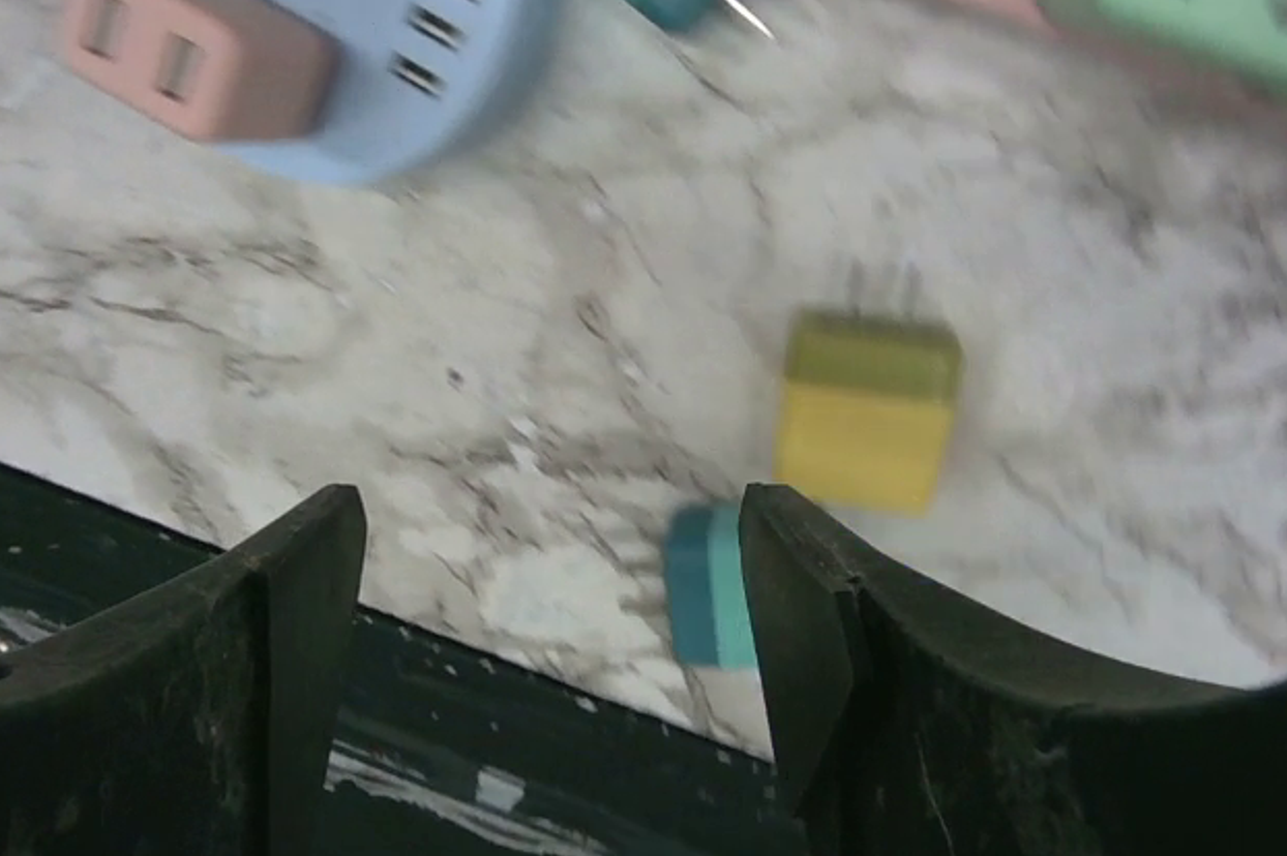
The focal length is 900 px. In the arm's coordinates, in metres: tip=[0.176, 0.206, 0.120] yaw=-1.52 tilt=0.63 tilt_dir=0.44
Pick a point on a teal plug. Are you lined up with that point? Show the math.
Teal plug: pixel (702, 546)
Going straight down, the gripper lands at: (671, 347)
Gap right in the picture ≈ 0.014 m
Gap up in the picture ≈ -0.048 m
Picture right, in the arm's axes = (cos(yaw), sin(yaw)) = (cos(-1.52), sin(-1.52)) = (0.051, -0.999)
Picture up, in the arm's axes = (-sin(yaw), cos(yaw)) = (0.999, 0.051)
Move = gap right * picture right + gap up * picture up = 0.014 * (0.051, -0.999) + (-0.048) * (0.999, 0.051) = (-0.047, -0.016) m
Goal = tip + move = (0.176, 0.206) + (-0.047, -0.016) = (0.129, 0.190) m
Length of the move = sqrt((-0.047)^2 + (-0.016)^2) = 0.050 m
Lined up (within 0.02 m)? 0.050 >= 0.02, so no
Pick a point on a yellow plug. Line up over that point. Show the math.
Yellow plug: pixel (872, 371)
Going straight down, the gripper lands at: (671, 347)
Gap right in the picture ≈ 0.052 m
Gap up in the picture ≈ 0.004 m
Picture right, in the arm's axes = (cos(yaw), sin(yaw)) = (cos(-1.52), sin(-1.52)) = (0.051, -0.999)
Picture up, in the arm's axes = (-sin(yaw), cos(yaw)) = (0.999, 0.051)
Move = gap right * picture right + gap up * picture up = 0.052 * (0.051, -0.999) + 0.004 * (0.999, 0.051) = (0.007, -0.052) m
Goal = tip + move = (0.176, 0.206) + (0.007, -0.052) = (0.183, 0.154) m
Length of the move = sqrt(0.007^2 + (-0.052)^2) = 0.052 m
Lined up before the move (within 0.02 m)? 0.052 >= 0.02, so no
